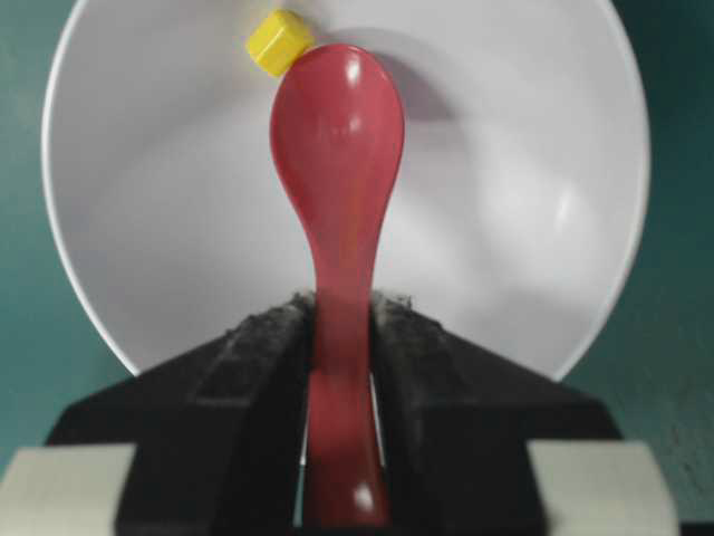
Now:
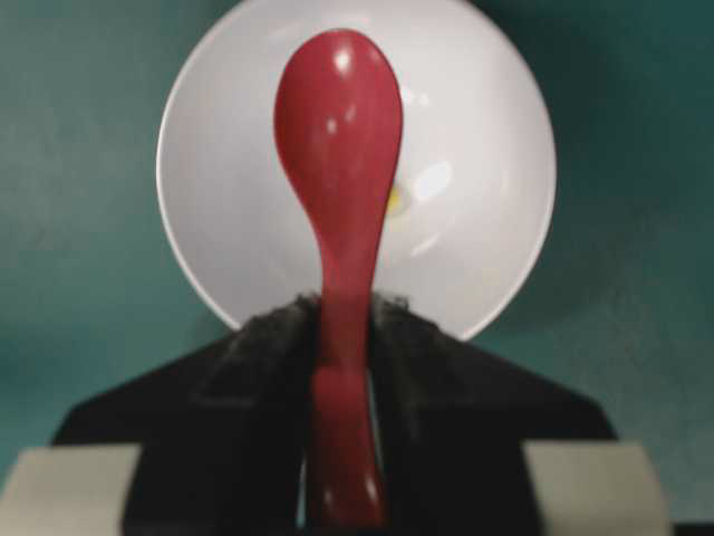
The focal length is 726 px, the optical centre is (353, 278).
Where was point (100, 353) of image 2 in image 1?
out of view
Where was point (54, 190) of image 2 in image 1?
out of view
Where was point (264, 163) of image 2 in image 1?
[219, 143]
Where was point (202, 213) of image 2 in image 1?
[113, 200]
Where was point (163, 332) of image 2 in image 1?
[64, 354]
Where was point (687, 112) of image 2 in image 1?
out of view
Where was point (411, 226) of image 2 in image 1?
[411, 256]
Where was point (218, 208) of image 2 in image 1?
[140, 195]
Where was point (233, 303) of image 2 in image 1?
[139, 335]
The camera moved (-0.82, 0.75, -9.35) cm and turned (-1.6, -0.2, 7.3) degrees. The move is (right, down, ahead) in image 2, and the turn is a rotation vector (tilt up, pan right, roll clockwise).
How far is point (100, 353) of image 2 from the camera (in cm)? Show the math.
Same point in image 1: out of view, so can't triangulate
Estimated depth ~ 37.8 cm
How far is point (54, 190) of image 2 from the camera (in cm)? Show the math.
Same point in image 1: out of view, so can't triangulate
Estimated depth ~ 36.1 cm
